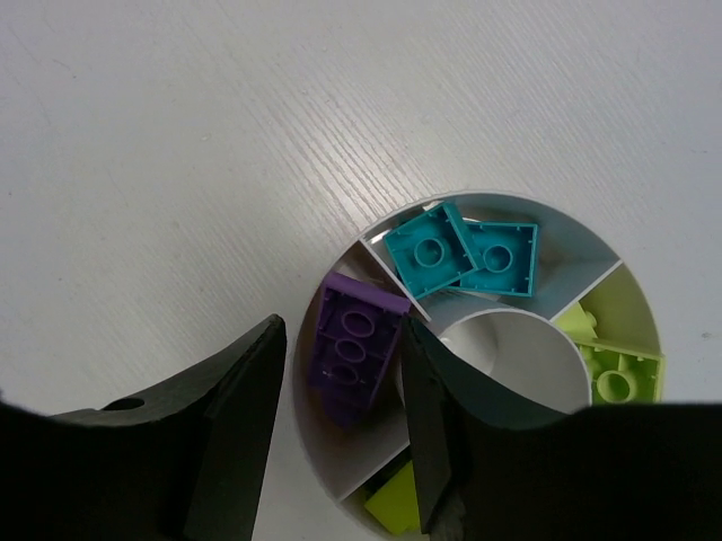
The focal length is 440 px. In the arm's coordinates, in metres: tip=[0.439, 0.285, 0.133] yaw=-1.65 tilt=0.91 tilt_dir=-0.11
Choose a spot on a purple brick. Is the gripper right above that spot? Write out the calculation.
Purple brick: pixel (355, 351)
Where the gripper would land: (342, 324)
Error right in the image ≈ 0.005 m
Error up in the image ≈ -0.010 m
Image right, in the arm's axes = (cos(yaw), sin(yaw)) = (cos(-1.65), sin(-1.65)) = (-0.079, -0.997)
Image up, in the arm's axes = (-sin(yaw), cos(yaw)) = (0.997, -0.079)
Move = error right · image right + error up · image up = 0.005 · (-0.079, -0.997) + (-0.010) · (0.997, -0.079) = (-0.010, -0.004) m
New position = tip + move = (0.439, 0.285) + (-0.010, -0.004) = (0.429, 0.281) m
Distance to move = √((-0.010)² + (-0.004)²) = 0.011 m
Lined up (within 0.02 m)? 0.011 < 0.02, so yes
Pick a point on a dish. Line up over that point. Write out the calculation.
Dish: pixel (340, 475)
Where the gripper would land: (342, 324)
Error right in the image ≈ -0.001 m
Error up in the image ≈ -0.062 m
Image right, in the arm's axes = (cos(yaw), sin(yaw)) = (cos(-1.65), sin(-1.65)) = (-0.079, -0.997)
Image up, in the arm's axes = (-sin(yaw), cos(yaw)) = (0.997, -0.079)
Move = error right · image right + error up · image up = -0.001 · (-0.079, -0.997) + (-0.062) · (0.997, -0.079) = (-0.062, 0.006) m
New position = tip + move = (0.439, 0.285) + (-0.062, 0.006) = (0.377, 0.291) m
Distance to move = √((-0.062)² + 0.006²) = 0.062 m
Already lined up (within 0.02 m)? 0.062 ≥ 0.02, so no
